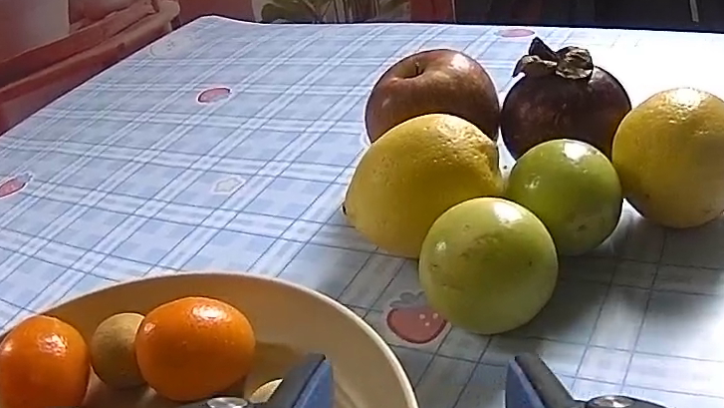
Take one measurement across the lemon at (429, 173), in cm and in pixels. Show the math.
Real size ~ 6.3 cm
Edges: (357, 228), (483, 134)
Size in the image = sqrt((483 - 357)**2 + (228 - 134)**2) = 157 px
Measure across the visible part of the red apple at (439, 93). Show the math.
Real size ~ 5.9 cm
Edges: (369, 96), (497, 92)
Size in the image = sqrt((497 - 369)**2 + (96 - 92)**2) = 128 px
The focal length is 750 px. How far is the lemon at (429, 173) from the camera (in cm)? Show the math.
Distance = focal length * real size / size in the image = 750 * 6.3 / 157 = 30.1 cm
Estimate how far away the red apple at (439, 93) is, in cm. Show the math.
Distance = focal length * real size / size in the image = 750 * 5.9 / 128 = 34.6 cm
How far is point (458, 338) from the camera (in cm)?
26.4
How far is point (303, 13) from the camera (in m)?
1.129
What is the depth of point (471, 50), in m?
0.517
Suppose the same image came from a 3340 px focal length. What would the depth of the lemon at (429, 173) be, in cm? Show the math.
Distance = focal length * real size / size in the image = 3340 * 6.3 / 157 = 134.0 cm
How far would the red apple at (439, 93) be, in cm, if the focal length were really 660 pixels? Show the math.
Distance = focal length * real size / size in the image = 660 * 5.9 / 128 = 30.4 cm
